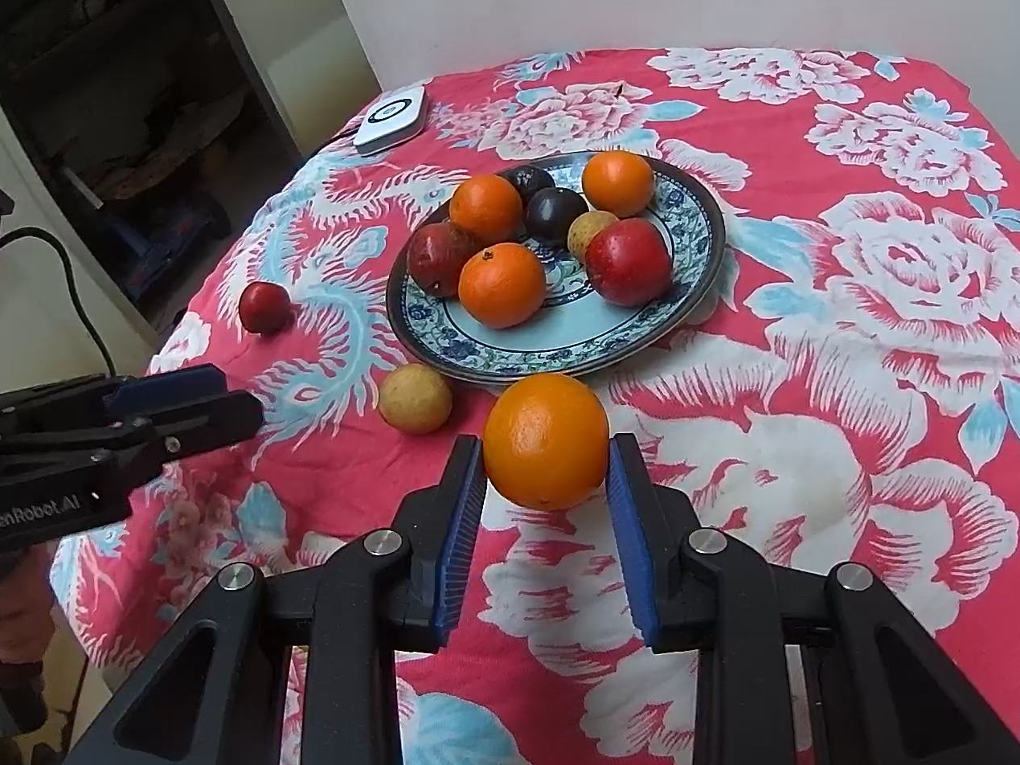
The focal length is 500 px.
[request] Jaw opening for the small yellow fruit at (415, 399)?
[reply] 26 millimeters, roughly.
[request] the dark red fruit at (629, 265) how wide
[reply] The dark red fruit at (629, 265): about 29 millimeters.
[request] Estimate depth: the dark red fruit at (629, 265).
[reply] That's 167 millimeters.
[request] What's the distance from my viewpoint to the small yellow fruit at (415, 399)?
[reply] Its depth is about 163 millimeters.
